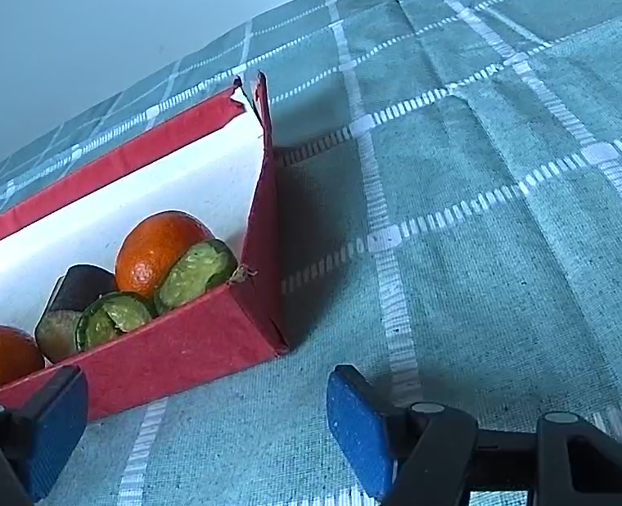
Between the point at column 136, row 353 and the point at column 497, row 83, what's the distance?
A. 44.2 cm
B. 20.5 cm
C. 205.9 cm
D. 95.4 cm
B

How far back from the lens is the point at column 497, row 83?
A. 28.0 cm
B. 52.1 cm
A

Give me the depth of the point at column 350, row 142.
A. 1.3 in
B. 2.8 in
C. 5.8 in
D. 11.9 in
D

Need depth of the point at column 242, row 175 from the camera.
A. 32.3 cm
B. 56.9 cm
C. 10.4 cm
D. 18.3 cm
A

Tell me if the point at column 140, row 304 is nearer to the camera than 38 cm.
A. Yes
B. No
A

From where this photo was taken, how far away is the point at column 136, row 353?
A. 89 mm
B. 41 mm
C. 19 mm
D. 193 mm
D

